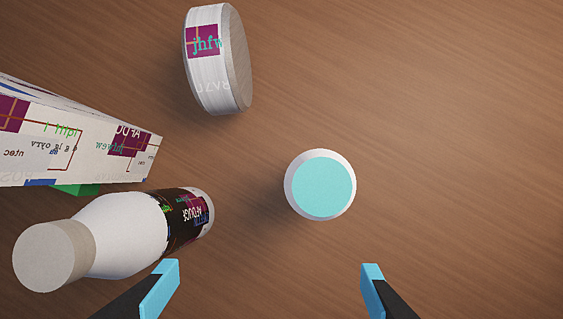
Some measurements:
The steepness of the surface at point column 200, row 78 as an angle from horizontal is 33 deg.
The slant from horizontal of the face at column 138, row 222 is 68 deg.
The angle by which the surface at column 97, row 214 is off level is 68 deg.
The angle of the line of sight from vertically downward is 7 deg.
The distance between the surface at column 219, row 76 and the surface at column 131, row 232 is 11.5 cm.
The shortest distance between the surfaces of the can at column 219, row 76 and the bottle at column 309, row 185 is 6.2 cm.
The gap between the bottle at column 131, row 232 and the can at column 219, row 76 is 6.7 cm.
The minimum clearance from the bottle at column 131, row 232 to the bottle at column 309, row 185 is 7.8 cm.
